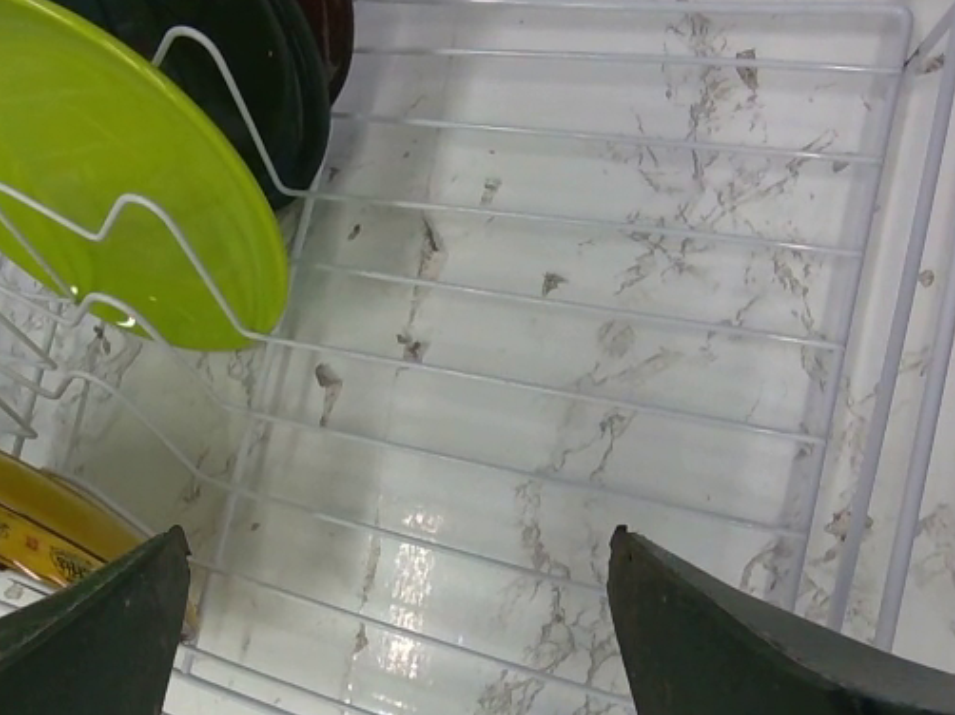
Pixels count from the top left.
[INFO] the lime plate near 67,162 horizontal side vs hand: Left
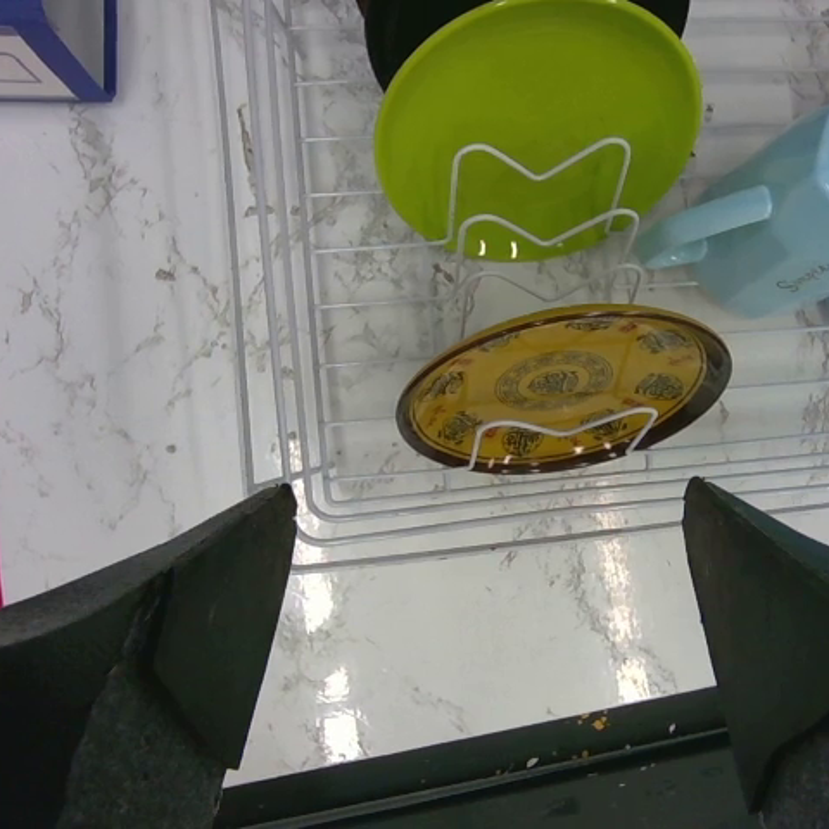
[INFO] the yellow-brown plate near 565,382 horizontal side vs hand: Right
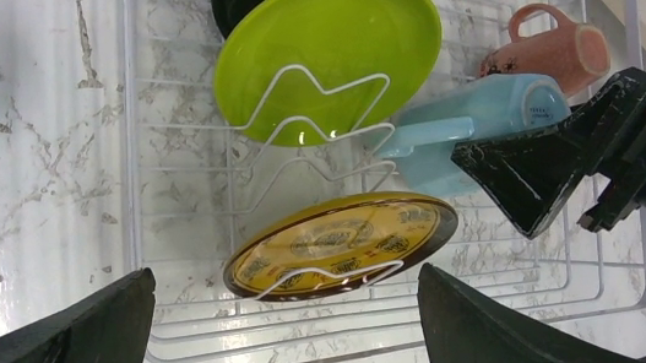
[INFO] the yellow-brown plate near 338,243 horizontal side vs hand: Right
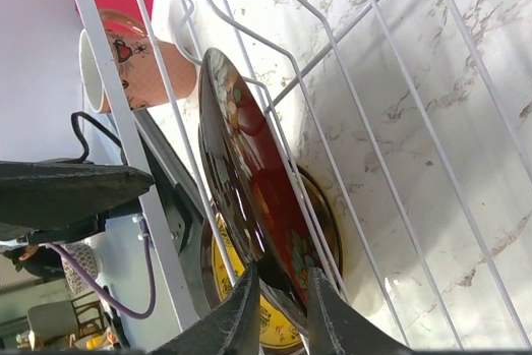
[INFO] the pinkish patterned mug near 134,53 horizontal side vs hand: Left
